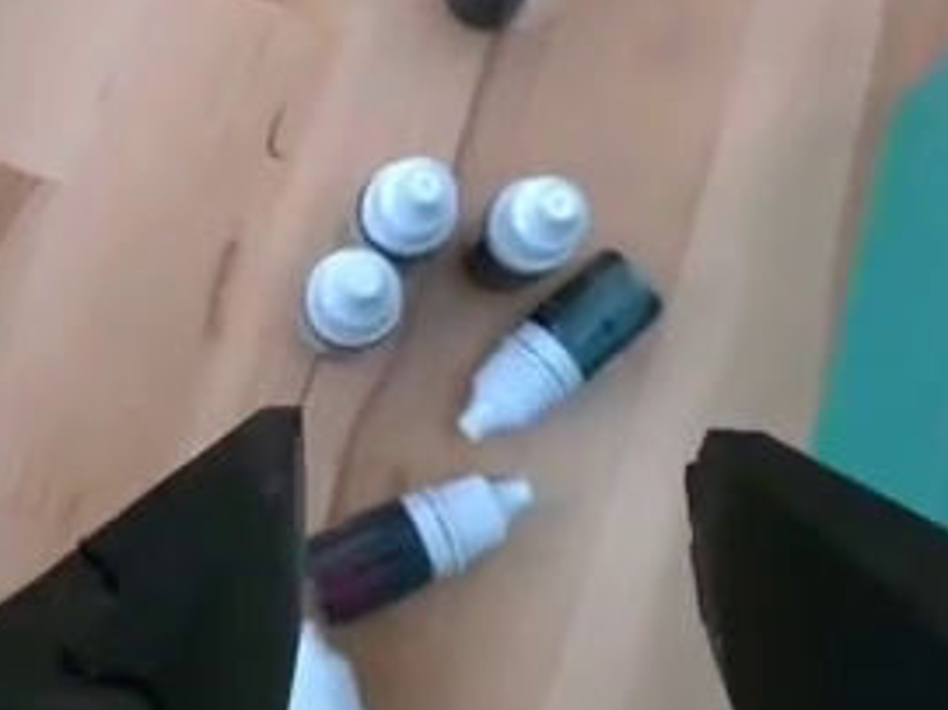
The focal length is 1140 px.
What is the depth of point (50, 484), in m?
0.228
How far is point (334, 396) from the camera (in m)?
0.238
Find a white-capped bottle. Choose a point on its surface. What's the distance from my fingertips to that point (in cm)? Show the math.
Where the fingertips would meet: pixel (514, 465), depth ~ 11.0 cm
White-capped bottle: pixel (526, 243), depth ~ 21.0 cm
Ahead = object depth - fingertip depth = 21.0 - 11.0 = 10.0 cm
Right of the fingertips ~ 1.2 cm
Down from the fingertips ~ -2.3 cm
Straight-line distance = sqrt(ahead**2 + right**2 + down**2) = sqrt(10.0**2 + 1.2**2 + (-2.3)**2) = 10.3 cm
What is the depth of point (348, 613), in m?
0.218
